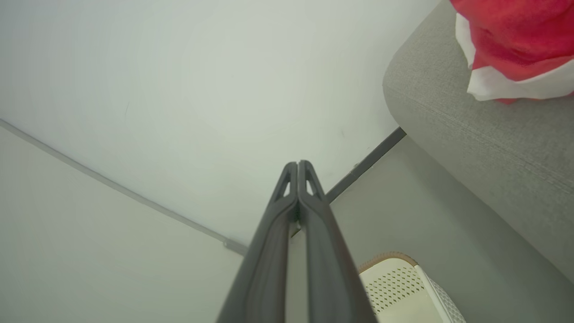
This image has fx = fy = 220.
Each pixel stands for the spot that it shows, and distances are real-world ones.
Report the point-to-point distance between pixel 315,37 and pixel 395,142.
The vector from pixel 315,37 to pixel 395,142 has a length of 48.4 cm.
Camera-to-pixel 315,37 range?
Looking through the camera, pixel 315,37 is about 67.4 cm away.
Pixel 128,307 — depth?
In this image, the depth of pixel 128,307 is roughly 72.2 cm.
camera to pixel 322,85 distance pls
The camera is separated from pixel 322,85 by 75.4 cm.
Depth check: is pixel 405,289 in front of pixel 395,142 from the camera's point of view? Yes or no?
Yes.
